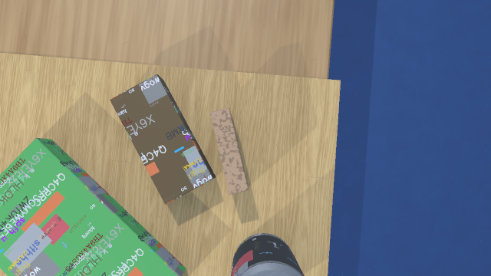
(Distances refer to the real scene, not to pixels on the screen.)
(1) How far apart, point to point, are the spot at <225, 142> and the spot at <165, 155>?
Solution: 6 centimeters.
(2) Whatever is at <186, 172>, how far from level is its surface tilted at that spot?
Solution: 0°.
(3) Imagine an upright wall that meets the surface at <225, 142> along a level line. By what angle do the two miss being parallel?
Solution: 90°.
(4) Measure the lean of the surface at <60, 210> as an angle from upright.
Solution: 90°.
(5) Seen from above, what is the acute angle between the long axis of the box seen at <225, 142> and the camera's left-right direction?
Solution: 77°.
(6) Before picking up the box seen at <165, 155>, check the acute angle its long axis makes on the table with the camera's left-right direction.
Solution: 61°.
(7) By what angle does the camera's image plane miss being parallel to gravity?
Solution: 86°.
